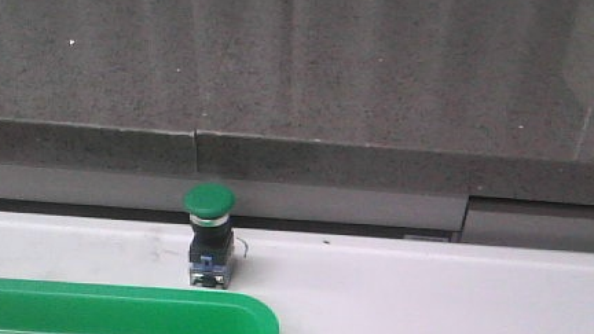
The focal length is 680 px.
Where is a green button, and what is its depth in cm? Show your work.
Position in the image: (206, 201)
Edge pixels: (184, 201), (234, 201)
Span in the image = 234 - 184 = 50 px
Real span: about 3.6 cm
Depth = focal length * real span / span in the image = 680 * 3.6 / 50 = 49.0 cm
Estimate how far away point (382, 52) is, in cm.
67.1
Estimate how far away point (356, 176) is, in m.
0.547
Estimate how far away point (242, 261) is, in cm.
55.6
